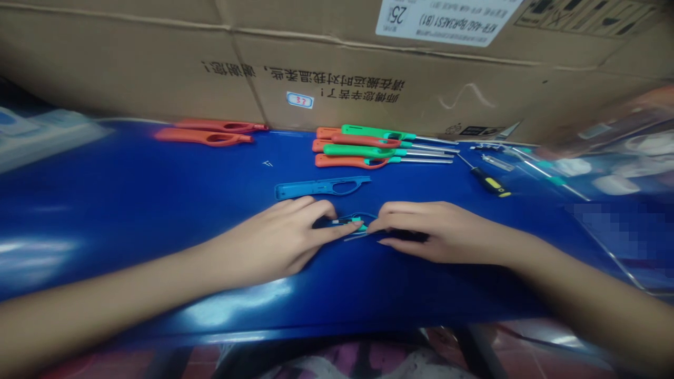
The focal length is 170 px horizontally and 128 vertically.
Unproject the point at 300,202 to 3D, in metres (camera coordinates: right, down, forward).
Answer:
(-0.049, 0.020, 0.194)

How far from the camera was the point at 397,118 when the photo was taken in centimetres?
33.2

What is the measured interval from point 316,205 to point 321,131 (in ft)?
0.747

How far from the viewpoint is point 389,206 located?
0.200 m

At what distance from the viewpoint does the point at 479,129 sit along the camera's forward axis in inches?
14.50

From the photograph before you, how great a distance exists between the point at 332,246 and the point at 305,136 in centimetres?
27.0

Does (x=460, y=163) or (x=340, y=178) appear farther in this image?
(x=460, y=163)

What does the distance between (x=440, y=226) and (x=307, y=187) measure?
18.8 centimetres

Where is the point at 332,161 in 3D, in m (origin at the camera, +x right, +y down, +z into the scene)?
(-0.017, -0.063, 0.288)

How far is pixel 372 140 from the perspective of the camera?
11.96 inches

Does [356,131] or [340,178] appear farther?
[356,131]

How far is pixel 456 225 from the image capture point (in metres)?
0.163

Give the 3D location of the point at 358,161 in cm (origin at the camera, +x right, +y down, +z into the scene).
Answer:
(2.8, -6.3, 29.2)

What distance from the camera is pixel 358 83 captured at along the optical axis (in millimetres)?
257

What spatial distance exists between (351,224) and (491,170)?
49.6 cm

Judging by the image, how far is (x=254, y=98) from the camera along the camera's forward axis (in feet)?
0.925

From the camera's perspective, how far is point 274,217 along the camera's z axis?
17.4cm

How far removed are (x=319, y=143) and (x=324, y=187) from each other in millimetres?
120

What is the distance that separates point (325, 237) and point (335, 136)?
0.217 m

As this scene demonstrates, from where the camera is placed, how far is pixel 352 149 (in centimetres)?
28.4
